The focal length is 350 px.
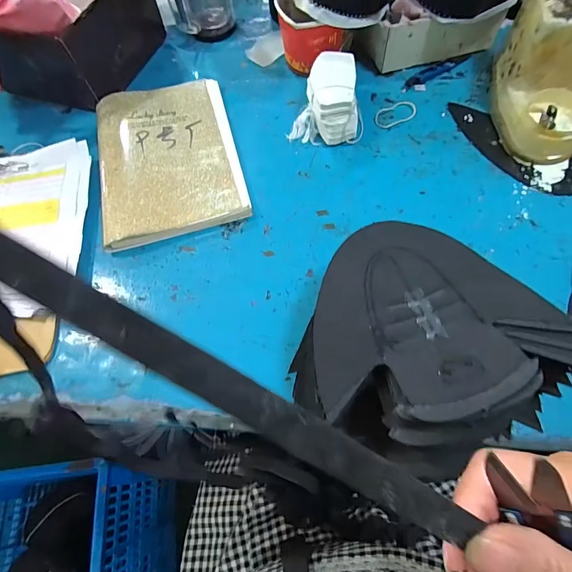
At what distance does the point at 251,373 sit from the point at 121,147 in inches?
13.71

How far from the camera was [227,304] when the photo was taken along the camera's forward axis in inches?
14.87

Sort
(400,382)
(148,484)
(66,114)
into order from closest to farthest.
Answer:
(400,382)
(66,114)
(148,484)

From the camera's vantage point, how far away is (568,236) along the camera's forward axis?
0.383 meters

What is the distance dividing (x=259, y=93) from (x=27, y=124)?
0.362 metres

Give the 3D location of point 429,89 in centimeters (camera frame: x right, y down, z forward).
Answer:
(20.4, -28.0, 49.3)

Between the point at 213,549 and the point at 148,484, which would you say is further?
the point at 148,484

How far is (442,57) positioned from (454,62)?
1.9cm

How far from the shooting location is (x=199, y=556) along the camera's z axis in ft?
1.289

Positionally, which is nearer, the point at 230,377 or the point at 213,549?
the point at 230,377

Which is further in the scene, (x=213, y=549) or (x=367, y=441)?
(x=213, y=549)

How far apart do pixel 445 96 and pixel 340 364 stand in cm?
42.7

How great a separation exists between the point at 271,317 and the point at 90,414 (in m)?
0.188

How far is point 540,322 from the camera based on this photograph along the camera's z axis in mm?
259

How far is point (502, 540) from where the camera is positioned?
0.123m

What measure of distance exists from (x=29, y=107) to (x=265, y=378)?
573 mm

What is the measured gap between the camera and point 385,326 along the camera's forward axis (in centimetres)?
27.1

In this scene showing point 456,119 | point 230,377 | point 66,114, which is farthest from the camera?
point 66,114

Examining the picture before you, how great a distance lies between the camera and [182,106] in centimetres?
49.3

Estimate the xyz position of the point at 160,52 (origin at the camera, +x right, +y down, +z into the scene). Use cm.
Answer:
(-20.9, -38.9, 57.6)

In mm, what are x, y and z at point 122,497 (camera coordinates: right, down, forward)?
(-343, 444, 727)

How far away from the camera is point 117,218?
0.418 m

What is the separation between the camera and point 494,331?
256 millimetres
